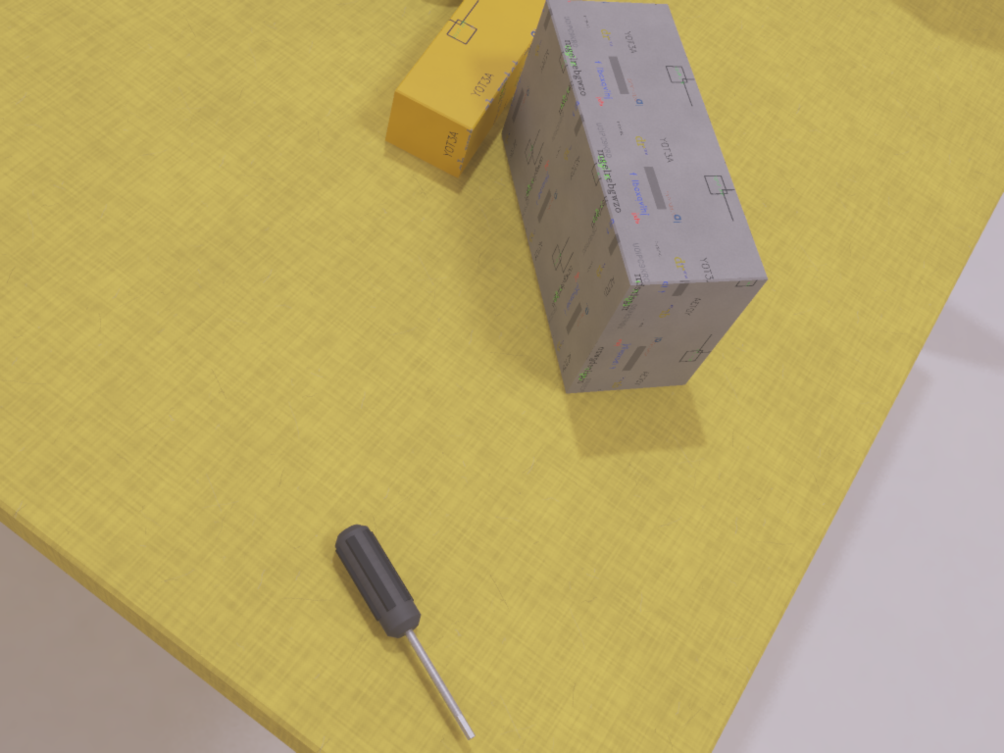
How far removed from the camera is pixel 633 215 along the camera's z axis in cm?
45.4

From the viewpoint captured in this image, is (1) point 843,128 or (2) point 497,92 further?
(1) point 843,128

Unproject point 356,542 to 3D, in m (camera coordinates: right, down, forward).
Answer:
(-0.060, 0.069, 0.439)

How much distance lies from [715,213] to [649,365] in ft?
0.267

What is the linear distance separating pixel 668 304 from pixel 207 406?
207 millimetres

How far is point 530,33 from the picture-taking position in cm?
57.7

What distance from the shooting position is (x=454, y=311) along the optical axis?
52.6cm

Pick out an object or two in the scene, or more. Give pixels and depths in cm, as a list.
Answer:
- box [626,198]: 45.7 cm

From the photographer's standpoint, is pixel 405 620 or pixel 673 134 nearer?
pixel 405 620

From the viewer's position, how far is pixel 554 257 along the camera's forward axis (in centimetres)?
52.0

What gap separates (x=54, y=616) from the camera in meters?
1.018

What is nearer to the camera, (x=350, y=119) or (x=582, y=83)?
(x=582, y=83)

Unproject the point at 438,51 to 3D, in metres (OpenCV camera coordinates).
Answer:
(-0.033, -0.169, 0.555)

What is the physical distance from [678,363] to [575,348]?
0.171ft

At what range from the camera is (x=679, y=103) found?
49.3cm

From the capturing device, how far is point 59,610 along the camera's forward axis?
1.021m

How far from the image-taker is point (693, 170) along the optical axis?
474mm

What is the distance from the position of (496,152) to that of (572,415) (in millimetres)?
162
